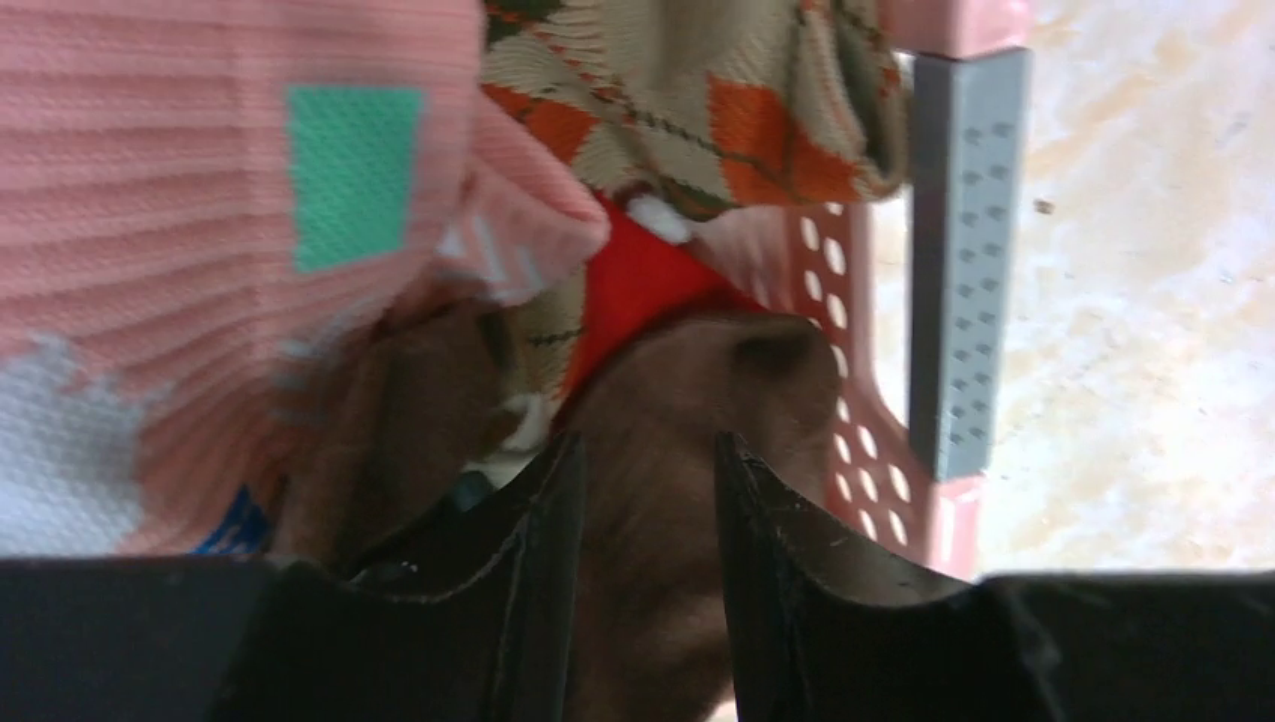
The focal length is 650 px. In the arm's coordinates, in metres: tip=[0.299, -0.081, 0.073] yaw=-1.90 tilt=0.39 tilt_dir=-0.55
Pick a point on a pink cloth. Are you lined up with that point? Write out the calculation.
Pink cloth: at (179, 345)
Going straight down, the gripper lands at: (638, 382)
Error right in the image ≈ -0.055 m
Error up in the image ≈ 0.056 m
Image right, in the arm's axes = (cos(yaw), sin(yaw)) = (cos(-1.90), sin(-1.90)) = (-0.323, -0.946)
Image up, in the arm's axes = (-sin(yaw), cos(yaw)) = (0.946, -0.323)
Move = error right × image right + error up × image up = -0.055 × (-0.323, -0.946) + 0.056 × (0.946, -0.323) = (0.071, 0.034) m
Target = tip + move = (0.299, -0.081) + (0.071, 0.034) = (0.370, -0.047) m
Distance to move = √(0.071² + 0.034²) = 0.079 m
Lined up (within 0.02 m)? 0.079 ≥ 0.02, so no
